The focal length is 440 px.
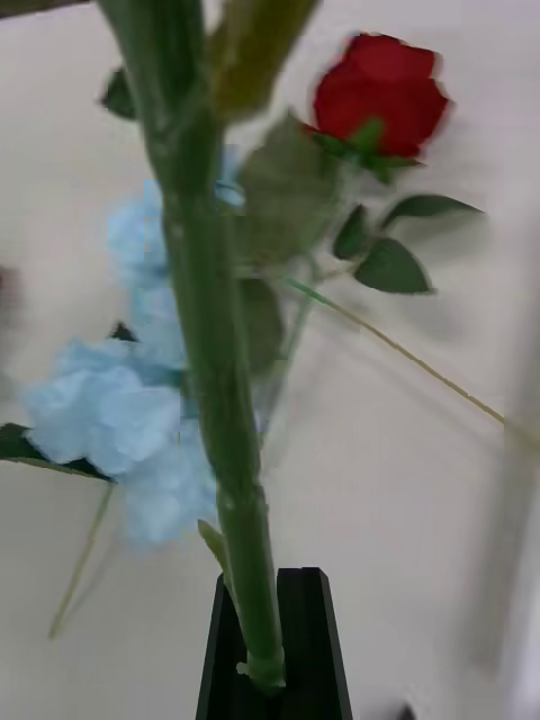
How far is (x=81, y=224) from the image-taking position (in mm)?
409

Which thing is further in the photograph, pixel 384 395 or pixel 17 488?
pixel 17 488

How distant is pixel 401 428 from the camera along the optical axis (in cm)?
30.4

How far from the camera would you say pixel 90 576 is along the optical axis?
387 millimetres

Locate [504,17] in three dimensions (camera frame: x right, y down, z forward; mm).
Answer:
(161, -230, 293)

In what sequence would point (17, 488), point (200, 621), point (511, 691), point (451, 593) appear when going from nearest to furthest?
point (511, 691) → point (451, 593) → point (200, 621) → point (17, 488)

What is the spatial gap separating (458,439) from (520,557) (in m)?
0.08

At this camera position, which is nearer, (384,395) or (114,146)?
(384,395)

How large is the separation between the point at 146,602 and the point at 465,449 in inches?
11.07

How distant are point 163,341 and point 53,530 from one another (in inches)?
9.50

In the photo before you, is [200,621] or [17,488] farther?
[17,488]

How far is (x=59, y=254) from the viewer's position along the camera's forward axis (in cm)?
41.7

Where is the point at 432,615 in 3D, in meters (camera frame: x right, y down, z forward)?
(0.112, 0.169, 0.291)

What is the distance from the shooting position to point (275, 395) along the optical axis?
0.34m

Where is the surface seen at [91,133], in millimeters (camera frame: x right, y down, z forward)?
(-162, -214, 411)

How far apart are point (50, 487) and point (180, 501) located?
191 millimetres

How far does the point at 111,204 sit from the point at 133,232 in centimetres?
13.5

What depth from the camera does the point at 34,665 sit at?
15.88 inches

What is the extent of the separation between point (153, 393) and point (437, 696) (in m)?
0.27

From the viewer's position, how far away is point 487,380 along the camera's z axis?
0.29 metres

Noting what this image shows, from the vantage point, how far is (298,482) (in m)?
0.33

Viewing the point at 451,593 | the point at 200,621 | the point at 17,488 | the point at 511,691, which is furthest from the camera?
the point at 17,488

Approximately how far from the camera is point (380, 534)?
30.5 cm
